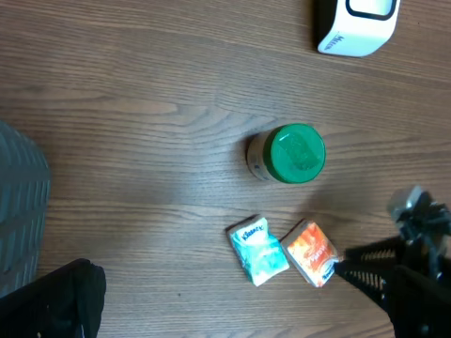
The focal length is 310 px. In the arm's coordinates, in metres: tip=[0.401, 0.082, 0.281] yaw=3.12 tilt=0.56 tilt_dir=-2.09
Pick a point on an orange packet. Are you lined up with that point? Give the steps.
Orange packet: at (308, 247)
Spot straight below the gripper: (172, 202)
Offset right in the image ~ 0.169 m
Offset up in the image ~ -0.057 m
Image right, in the arm's axes = (cos(yaw), sin(yaw)) = (cos(3.12), sin(3.12)) = (-1.000, 0.022)
Image up, in the arm's axes = (-sin(yaw), cos(yaw)) = (-0.022, -1.000)
Move = offset right * image right + offset up * image up = 0.169 * (-1.000, 0.022) + (-0.057) * (-0.022, -1.000) = (-0.168, 0.061) m
Goal = tip + move = (0.401, 0.082) + (-0.168, 0.061) = (0.233, 0.143) m
Distance to move = sqrt((-0.168)**2 + 0.061**2) = 0.179 m
Lined up (within 0.02 m)? 0.179 >= 0.02, so no
